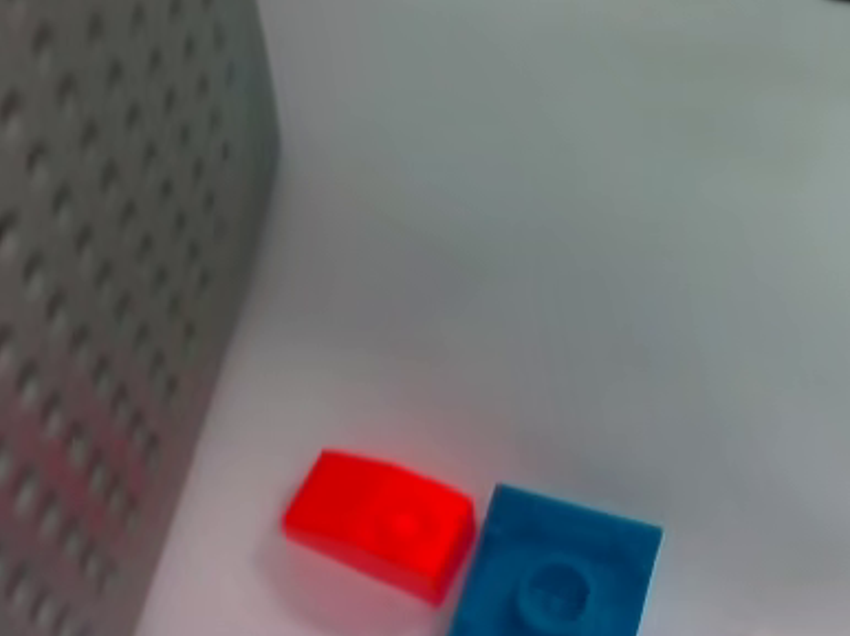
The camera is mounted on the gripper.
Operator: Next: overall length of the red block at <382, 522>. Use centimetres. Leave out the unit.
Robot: 3.3
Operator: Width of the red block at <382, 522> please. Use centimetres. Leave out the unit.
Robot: 2.0
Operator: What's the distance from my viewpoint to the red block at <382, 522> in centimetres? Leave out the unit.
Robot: 23.5
